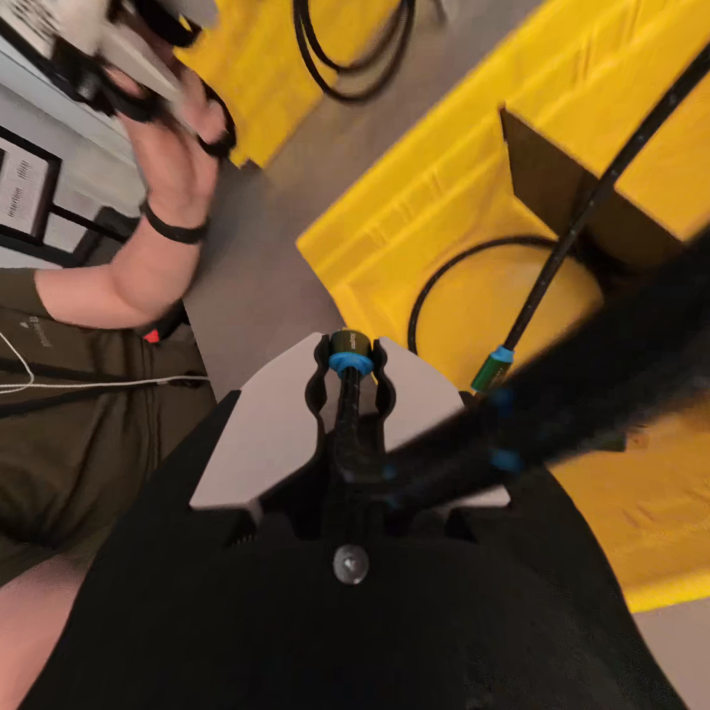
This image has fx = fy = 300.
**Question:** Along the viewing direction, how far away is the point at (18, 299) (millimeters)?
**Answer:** The camera is 397 millimeters from the point at (18, 299).

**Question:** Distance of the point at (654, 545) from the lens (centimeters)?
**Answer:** About 10.2 centimeters.

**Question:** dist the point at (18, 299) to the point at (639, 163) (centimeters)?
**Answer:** Roughly 66.2 centimeters in a straight line.

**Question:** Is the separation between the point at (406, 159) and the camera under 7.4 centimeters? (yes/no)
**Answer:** No.

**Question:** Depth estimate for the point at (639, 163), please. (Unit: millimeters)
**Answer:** 190 millimeters.

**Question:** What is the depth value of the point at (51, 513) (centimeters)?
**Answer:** It's 32.8 centimeters away.

